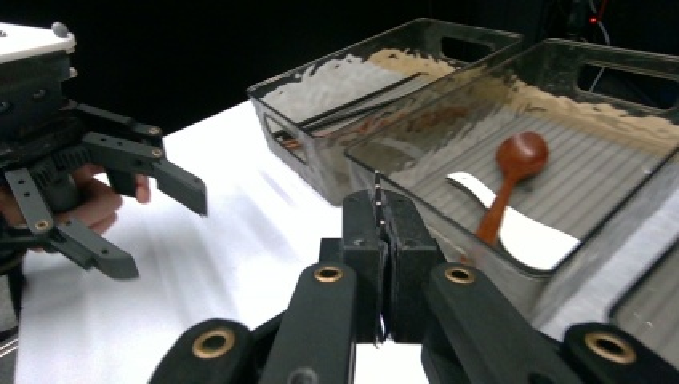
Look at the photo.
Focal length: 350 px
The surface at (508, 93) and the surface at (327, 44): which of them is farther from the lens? The surface at (327, 44)
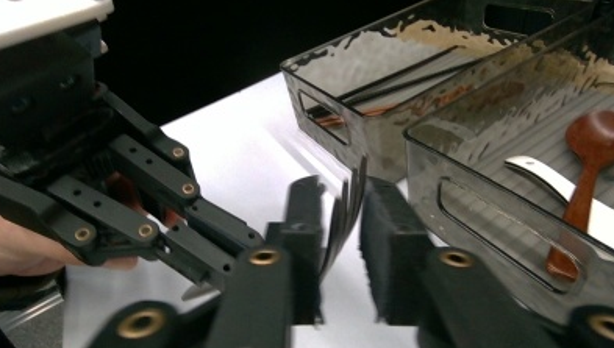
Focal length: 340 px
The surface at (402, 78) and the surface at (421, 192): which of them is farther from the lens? The surface at (402, 78)
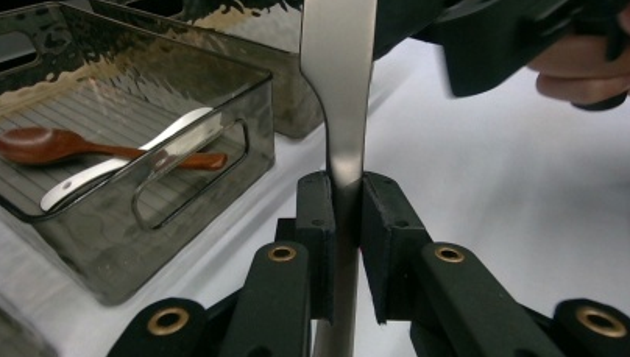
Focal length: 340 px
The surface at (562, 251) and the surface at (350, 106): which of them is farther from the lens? The surface at (562, 251)
